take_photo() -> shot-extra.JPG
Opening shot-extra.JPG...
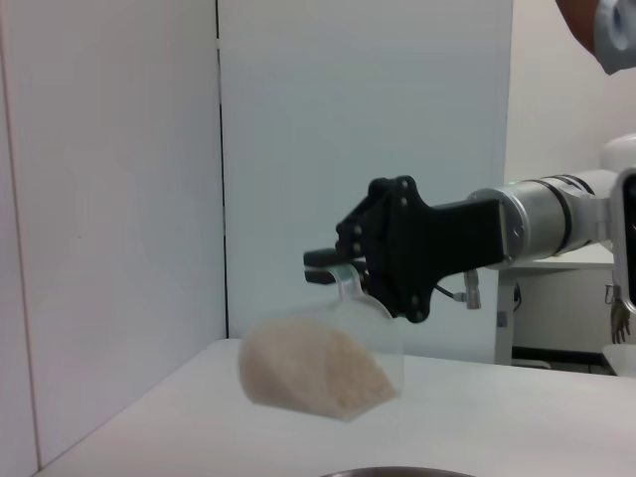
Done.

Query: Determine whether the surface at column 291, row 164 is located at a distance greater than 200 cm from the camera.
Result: No
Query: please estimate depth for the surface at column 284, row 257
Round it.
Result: 91 cm
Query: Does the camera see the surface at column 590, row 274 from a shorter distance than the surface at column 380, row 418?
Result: No
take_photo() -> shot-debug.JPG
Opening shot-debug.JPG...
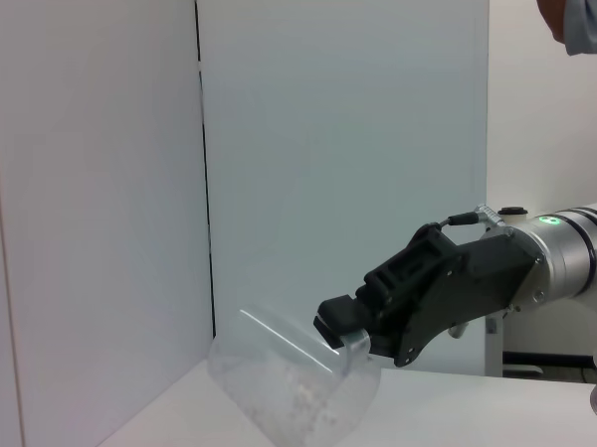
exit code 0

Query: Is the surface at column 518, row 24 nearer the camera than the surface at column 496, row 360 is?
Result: No
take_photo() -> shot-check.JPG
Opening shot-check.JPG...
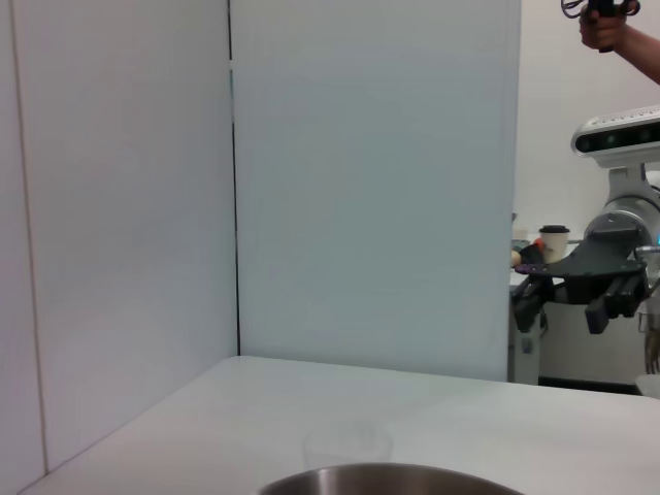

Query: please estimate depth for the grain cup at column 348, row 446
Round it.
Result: 66 cm
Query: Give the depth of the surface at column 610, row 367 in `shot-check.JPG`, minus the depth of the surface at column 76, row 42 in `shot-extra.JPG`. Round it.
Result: 214 cm
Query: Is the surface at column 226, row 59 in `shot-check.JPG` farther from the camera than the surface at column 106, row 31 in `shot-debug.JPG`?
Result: Yes
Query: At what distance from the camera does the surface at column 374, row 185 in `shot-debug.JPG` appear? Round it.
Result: 85 cm
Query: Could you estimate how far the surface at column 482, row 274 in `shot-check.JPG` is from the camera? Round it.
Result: 87 cm
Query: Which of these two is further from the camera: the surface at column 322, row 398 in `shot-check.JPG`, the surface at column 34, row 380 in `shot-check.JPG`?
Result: The surface at column 322, row 398 in `shot-check.JPG`
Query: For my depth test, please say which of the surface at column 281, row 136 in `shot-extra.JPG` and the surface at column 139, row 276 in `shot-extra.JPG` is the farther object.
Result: The surface at column 281, row 136 in `shot-extra.JPG`
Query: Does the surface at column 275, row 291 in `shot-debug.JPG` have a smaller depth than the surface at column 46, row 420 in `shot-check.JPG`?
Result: No
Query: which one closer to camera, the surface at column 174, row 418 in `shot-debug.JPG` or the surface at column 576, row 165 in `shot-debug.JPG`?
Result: The surface at column 174, row 418 in `shot-debug.JPG`
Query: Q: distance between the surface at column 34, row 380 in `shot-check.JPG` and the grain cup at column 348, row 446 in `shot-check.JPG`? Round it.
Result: 31 cm
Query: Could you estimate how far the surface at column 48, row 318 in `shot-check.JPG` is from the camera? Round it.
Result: 60 cm
